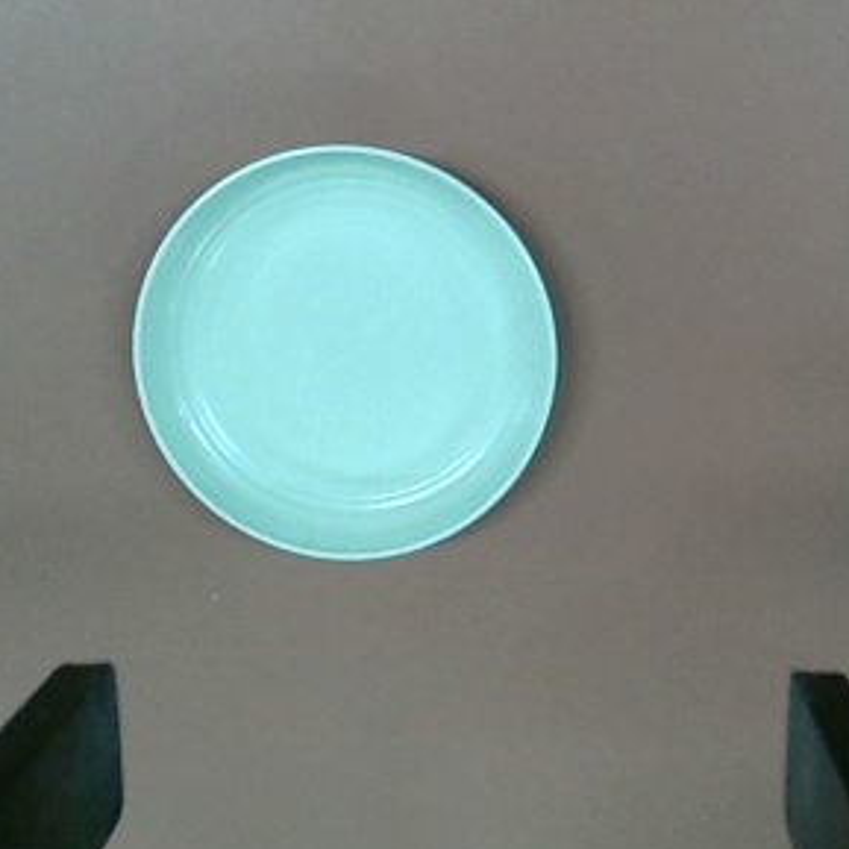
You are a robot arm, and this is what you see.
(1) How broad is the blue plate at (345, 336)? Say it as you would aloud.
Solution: Twenty centimetres.
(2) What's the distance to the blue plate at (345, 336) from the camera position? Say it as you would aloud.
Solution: Fifty-five centimetres.
